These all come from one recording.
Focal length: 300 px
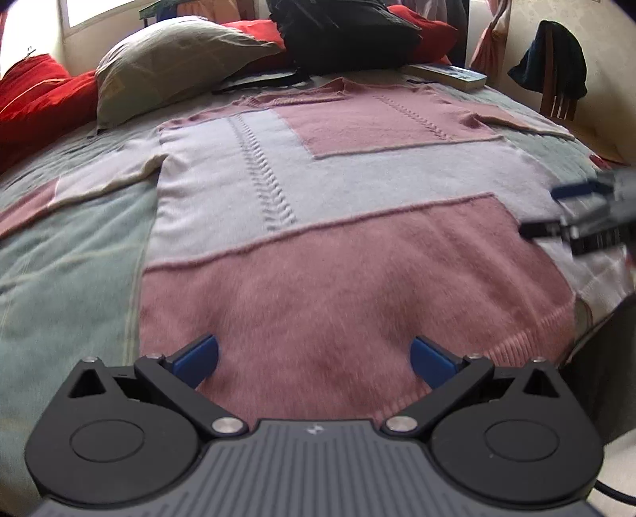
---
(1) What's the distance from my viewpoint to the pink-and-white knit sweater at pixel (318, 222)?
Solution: It's about 20.3 centimetres away.
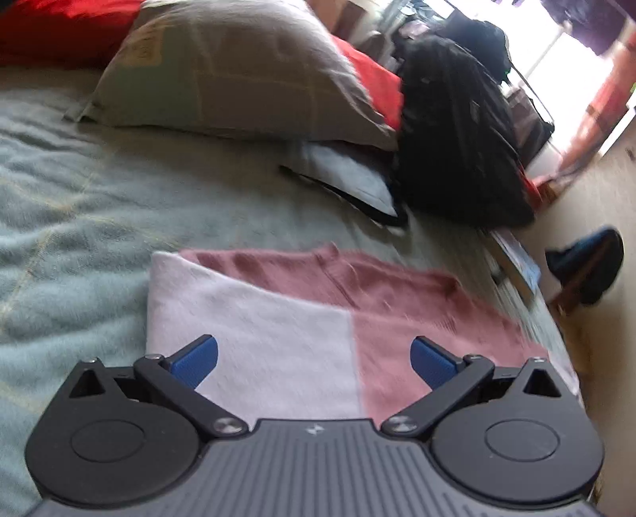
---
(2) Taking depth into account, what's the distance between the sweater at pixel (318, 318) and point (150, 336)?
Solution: My estimate is 12.7 centimetres.
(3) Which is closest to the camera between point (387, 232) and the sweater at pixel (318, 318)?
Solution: The sweater at pixel (318, 318) is closer.
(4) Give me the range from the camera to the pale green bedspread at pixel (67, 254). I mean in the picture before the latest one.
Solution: That's 19.7 centimetres.
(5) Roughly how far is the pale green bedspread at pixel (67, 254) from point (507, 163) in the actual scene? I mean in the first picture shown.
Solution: Close to 47.0 centimetres.
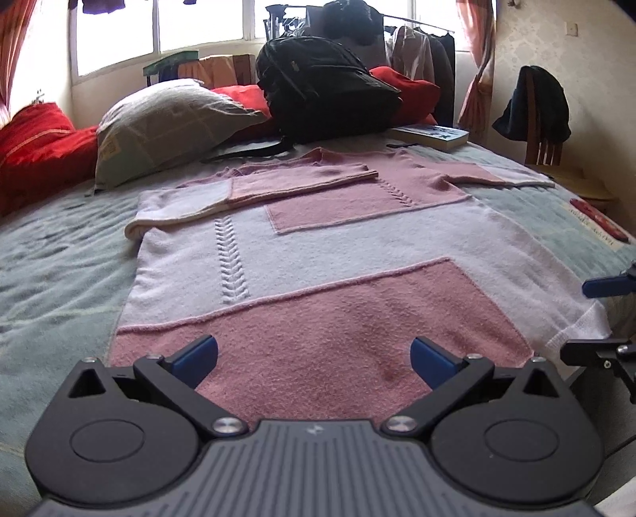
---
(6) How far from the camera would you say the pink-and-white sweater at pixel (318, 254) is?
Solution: I'd say 27.4 centimetres.
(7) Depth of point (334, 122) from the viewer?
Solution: Around 67.1 centimetres.
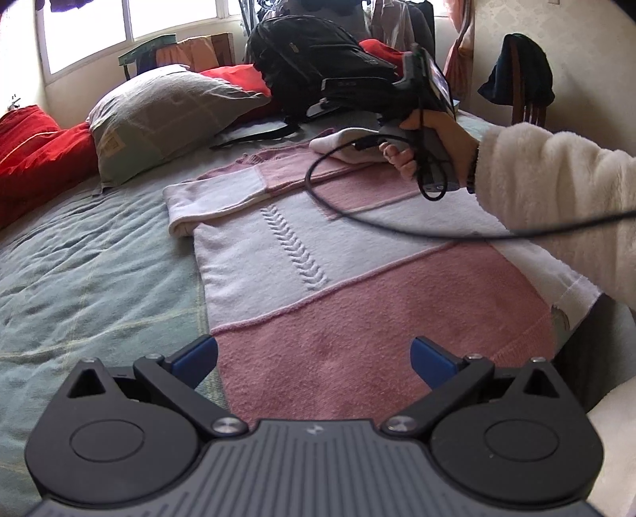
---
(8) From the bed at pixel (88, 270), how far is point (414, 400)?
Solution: Looks like 39.8 centimetres.
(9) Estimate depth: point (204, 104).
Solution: Roughly 59.2 centimetres.
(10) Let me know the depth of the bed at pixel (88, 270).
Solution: Close to 30.7 centimetres.
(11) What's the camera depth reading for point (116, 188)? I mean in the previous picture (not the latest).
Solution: Roughly 53.1 centimetres.
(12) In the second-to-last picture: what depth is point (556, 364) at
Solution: About 16.9 centimetres.
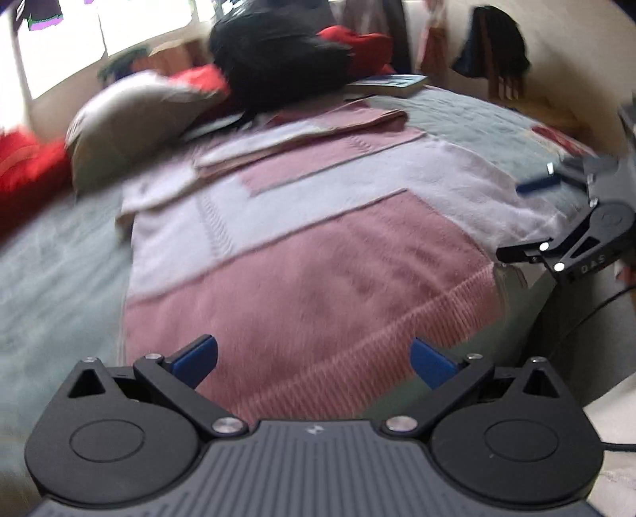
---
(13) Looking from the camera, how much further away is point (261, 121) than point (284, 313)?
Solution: About 42.0 centimetres.
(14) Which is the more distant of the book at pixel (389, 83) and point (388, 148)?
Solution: My answer is the book at pixel (389, 83).
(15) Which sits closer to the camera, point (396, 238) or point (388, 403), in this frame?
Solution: Point (388, 403) sits closer.
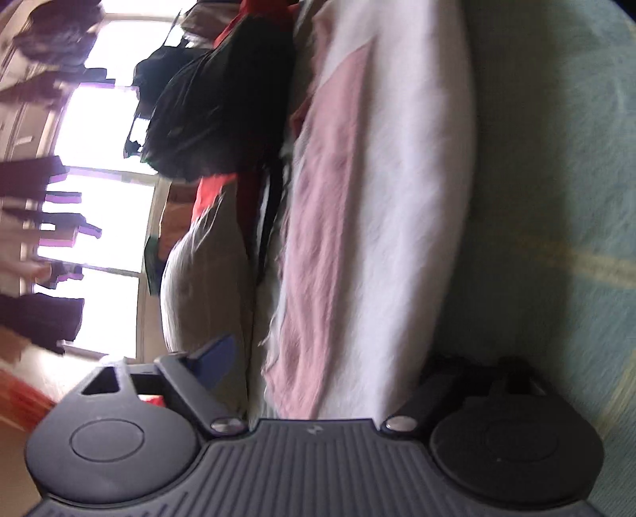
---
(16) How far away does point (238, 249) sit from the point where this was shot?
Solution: Point (238, 249) sits about 53.6 centimetres away.
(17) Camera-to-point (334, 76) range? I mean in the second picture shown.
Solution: Depth: 36.4 centimetres.
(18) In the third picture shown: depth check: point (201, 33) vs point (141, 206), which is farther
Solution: Point (201, 33).
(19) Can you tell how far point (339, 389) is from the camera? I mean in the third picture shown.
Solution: Its depth is about 16.3 centimetres.
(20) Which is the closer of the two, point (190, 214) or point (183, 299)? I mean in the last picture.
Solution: Point (183, 299) is closest.
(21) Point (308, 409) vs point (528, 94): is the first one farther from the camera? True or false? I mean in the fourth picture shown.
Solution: False
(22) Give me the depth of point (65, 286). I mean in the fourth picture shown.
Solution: Point (65, 286) sits about 28.7 centimetres away.
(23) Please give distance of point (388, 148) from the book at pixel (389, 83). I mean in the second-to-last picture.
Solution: About 50.8 centimetres.
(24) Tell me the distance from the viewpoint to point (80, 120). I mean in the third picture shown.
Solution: Its depth is about 166.5 centimetres.
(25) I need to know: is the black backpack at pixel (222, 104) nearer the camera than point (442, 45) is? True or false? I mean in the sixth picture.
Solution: False
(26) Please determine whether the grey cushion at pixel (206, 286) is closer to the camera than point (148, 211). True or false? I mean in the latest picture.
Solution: True
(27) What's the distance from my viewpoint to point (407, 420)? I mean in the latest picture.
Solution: About 6.2 centimetres.
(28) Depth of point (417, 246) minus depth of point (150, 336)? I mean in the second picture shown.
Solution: 25.9 centimetres behind.
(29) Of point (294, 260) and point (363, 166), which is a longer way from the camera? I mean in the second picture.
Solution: It's point (363, 166).
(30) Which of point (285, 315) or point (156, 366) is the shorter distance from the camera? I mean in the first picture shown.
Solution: The nearer one is point (156, 366).
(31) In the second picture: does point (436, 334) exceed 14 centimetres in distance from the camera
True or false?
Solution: True
